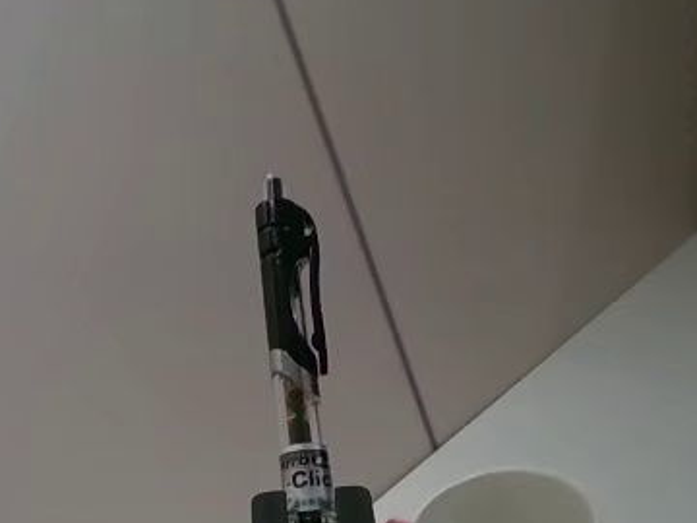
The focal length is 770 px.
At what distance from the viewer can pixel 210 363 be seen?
1.631ft

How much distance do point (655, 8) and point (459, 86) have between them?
0.950 feet

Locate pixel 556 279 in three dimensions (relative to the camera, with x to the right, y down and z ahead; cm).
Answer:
(18.9, 1.7, 71.6)

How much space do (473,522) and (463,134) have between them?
33.5 cm

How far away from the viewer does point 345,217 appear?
1.841 ft

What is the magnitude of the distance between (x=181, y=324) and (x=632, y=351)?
1.312 feet

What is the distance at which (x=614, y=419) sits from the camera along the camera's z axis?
592mm

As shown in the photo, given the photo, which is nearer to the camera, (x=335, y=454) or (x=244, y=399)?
(x=244, y=399)

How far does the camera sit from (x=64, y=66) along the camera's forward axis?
0.424 metres

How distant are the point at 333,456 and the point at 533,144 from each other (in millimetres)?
323

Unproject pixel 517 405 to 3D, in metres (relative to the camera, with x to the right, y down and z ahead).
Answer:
(0.139, 0.119, 0.646)

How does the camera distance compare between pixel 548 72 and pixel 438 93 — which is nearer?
pixel 438 93

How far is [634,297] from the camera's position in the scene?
2.498 ft

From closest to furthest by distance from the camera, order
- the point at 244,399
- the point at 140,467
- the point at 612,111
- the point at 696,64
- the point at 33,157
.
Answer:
the point at 33,157 < the point at 140,467 < the point at 244,399 < the point at 612,111 < the point at 696,64

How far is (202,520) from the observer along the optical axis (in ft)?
1.638

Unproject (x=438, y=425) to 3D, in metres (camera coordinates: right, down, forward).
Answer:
(0.072, 0.134, 0.633)

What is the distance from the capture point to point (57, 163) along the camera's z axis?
424 millimetres

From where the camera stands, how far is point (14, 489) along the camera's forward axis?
16.52 inches

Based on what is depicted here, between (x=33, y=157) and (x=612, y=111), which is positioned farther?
(x=612, y=111)

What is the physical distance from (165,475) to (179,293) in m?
0.117

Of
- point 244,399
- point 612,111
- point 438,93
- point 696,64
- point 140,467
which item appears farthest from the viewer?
point 696,64

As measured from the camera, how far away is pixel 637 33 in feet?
2.520

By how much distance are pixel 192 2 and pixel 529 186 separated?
347mm
